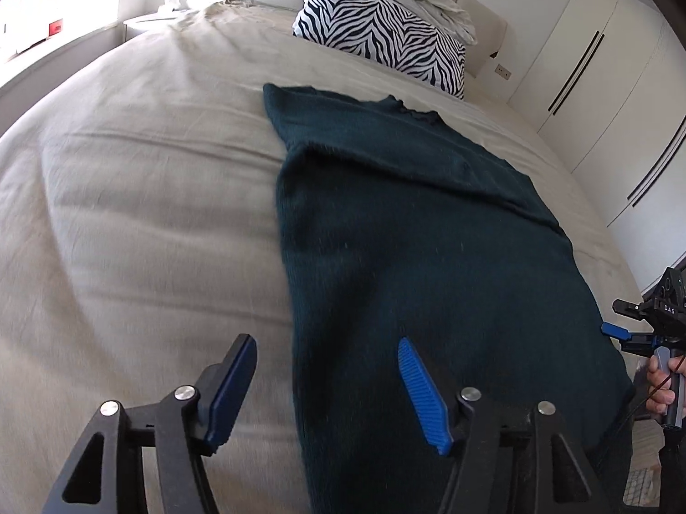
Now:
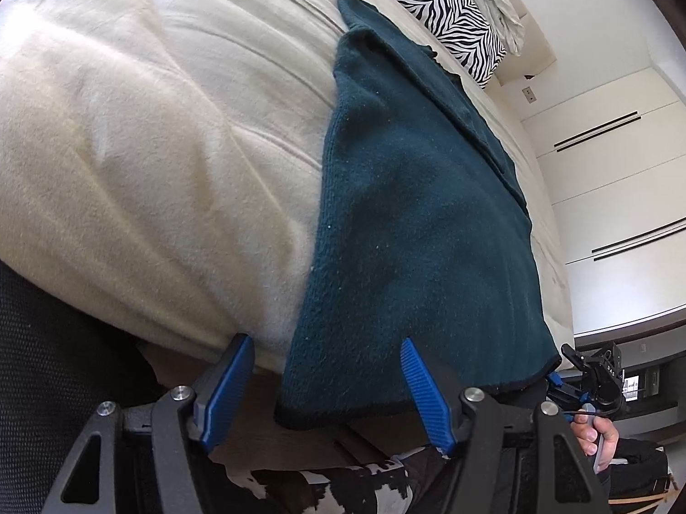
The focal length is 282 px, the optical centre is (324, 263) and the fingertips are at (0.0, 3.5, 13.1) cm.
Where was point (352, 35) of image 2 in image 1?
[288, 168]
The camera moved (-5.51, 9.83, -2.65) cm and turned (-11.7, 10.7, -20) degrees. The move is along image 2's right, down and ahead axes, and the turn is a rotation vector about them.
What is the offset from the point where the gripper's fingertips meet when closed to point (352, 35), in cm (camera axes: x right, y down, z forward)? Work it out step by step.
Same point in image 1: (288, 168)
Lens distortion: too large to triangulate
Depth by eye ≈ 20.1 cm
Right of the camera ≈ 2.7 cm
Down from the camera ≈ -21.7 cm
From the fingertips = (right, down, depth) - fingertips = (2.7, -21.7, 20.1) - (0.0, 3.5, 13.1) = (2.7, -25.2, 7.0) cm
Between the fingers? no
